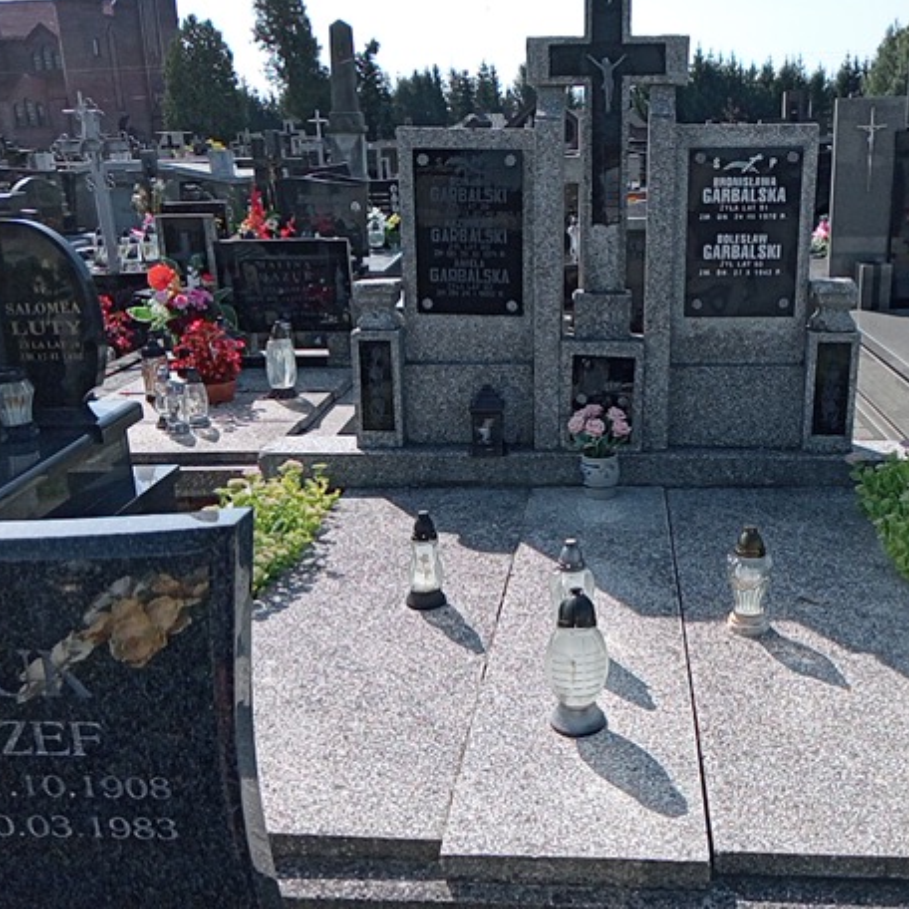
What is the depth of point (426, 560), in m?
2.669
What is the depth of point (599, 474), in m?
3.614
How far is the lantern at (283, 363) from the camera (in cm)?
459.8
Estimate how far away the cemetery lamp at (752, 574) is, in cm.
267.2
